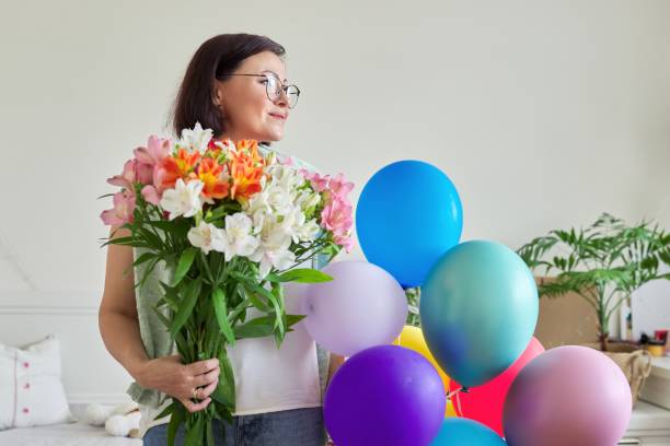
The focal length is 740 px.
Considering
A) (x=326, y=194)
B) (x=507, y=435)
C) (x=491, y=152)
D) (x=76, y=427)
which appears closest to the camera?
(x=326, y=194)

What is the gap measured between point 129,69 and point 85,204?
0.64 metres

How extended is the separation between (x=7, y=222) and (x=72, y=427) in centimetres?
98

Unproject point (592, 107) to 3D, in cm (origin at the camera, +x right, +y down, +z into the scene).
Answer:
(124, -56, 354)

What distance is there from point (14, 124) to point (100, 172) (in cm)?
43

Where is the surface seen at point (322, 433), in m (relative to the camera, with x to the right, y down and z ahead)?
(-0.02, 0.36, 1.25)

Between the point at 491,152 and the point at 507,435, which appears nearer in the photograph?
the point at 507,435

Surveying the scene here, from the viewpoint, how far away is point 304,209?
1.02 meters

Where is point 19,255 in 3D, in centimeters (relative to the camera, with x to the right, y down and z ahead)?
(-141, 14, 328)

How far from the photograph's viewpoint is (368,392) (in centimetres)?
111

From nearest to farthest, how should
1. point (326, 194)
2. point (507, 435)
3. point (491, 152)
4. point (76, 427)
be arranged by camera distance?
point (326, 194) → point (507, 435) → point (76, 427) → point (491, 152)

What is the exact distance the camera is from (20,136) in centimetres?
327

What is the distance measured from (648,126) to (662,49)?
0.38m

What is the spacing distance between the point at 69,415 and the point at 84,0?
1.82 m

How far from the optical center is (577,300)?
3396 millimetres

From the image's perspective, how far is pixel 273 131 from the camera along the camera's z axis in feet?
4.43

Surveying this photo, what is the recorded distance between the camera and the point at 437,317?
122 centimetres

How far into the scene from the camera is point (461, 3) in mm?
3471

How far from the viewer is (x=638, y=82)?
355 cm

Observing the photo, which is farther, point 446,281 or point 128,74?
point 128,74

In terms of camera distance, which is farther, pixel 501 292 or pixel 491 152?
pixel 491 152

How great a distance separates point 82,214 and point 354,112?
1311mm

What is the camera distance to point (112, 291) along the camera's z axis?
123cm
